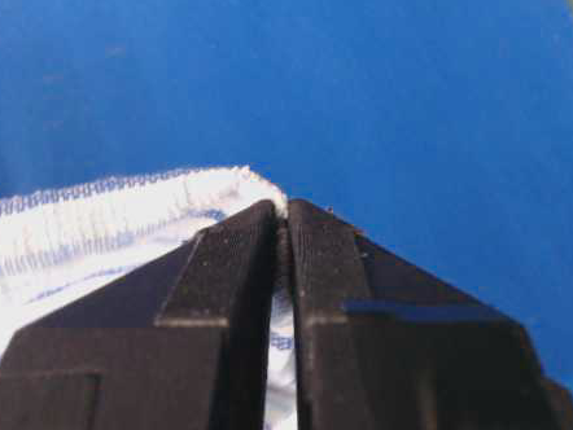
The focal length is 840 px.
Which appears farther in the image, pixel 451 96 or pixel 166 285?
pixel 451 96

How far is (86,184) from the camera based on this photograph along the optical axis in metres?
0.280

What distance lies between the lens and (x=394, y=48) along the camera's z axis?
0.306 metres

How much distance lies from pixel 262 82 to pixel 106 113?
0.181 ft

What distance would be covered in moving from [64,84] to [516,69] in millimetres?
162

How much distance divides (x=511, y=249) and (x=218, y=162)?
0.103 m

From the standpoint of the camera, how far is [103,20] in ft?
0.983

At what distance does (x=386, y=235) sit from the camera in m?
0.278

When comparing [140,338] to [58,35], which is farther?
[58,35]

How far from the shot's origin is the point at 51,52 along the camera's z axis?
0.294 meters

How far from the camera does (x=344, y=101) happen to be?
29.7 centimetres

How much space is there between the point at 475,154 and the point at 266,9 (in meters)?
0.092

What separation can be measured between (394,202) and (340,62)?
56mm

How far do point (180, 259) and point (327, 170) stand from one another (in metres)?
0.178

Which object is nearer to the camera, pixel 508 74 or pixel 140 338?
pixel 140 338

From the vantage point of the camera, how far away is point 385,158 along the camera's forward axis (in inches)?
11.41

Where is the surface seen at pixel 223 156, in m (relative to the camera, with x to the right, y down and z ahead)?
(-0.021, -0.020, 0.287)

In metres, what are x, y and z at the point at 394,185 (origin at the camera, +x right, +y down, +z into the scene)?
(0.037, -0.010, 0.286)

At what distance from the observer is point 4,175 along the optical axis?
0.278 metres

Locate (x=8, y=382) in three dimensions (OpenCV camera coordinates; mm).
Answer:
(-24, 15, 73)

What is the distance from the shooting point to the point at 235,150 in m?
0.288
